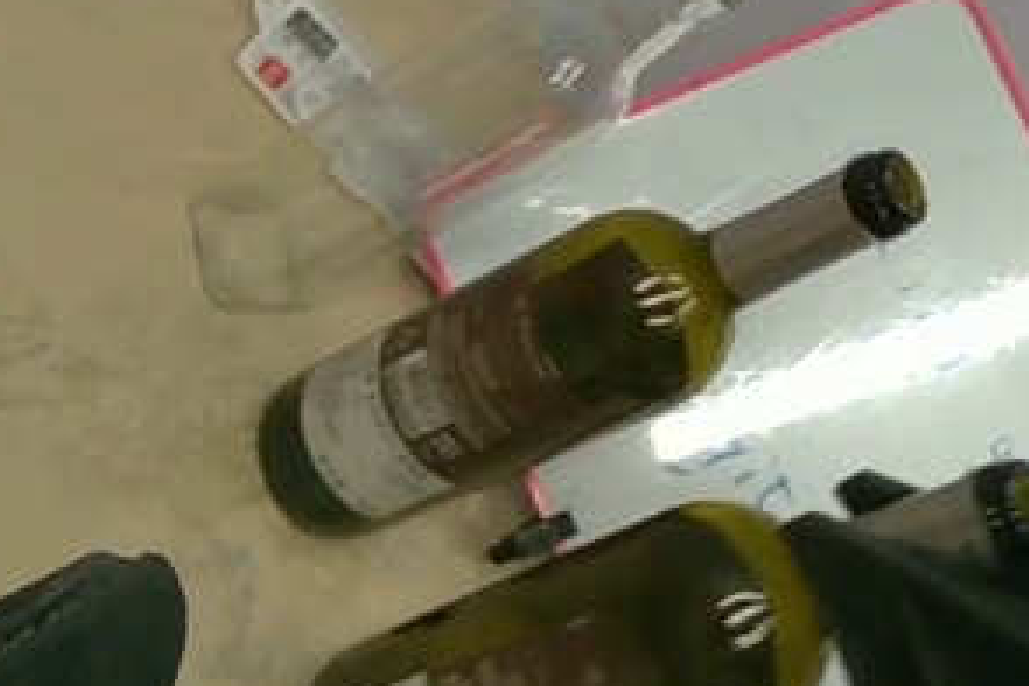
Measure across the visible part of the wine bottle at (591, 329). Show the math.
Actual size ≈ 6.6 cm
Opposite edges: (549, 244), (633, 413)
Size in the image = sqrt((633 - 549)^2 + (413 - 244)^2) = 189 px
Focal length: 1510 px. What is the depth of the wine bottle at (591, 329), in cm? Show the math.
Distance from the camera = focal length * actual size / size in the image = 1510 * 6.6 / 189 = 52.7 cm
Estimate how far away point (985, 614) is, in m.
0.378
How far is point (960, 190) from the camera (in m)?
0.732
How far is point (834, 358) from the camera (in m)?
0.718
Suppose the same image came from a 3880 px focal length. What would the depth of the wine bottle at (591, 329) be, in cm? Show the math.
Distance from the camera = focal length * actual size / size in the image = 3880 * 6.6 / 189 = 135.5 cm
